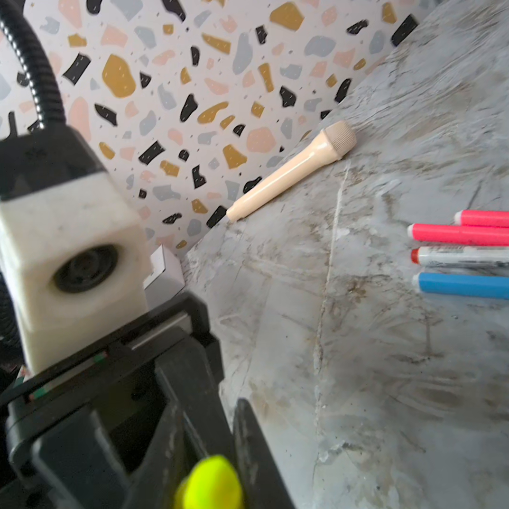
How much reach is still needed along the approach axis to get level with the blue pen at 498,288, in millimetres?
Approximately 132 millimetres.
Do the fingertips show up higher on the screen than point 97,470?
Yes.
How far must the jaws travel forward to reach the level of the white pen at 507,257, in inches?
Approx. 6 inches.
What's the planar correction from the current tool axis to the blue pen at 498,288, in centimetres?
In the tool frame, pointing the fingers straight at the blue pen at 498,288 calls for a shift of 21 centimetres to the right and 5 centimetres down.
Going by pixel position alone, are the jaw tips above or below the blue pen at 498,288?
In the shot, the jaw tips are below the blue pen at 498,288.
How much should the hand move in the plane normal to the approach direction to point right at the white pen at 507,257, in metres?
It's 0.22 metres to the right and 0.03 metres down in the gripper's frame.
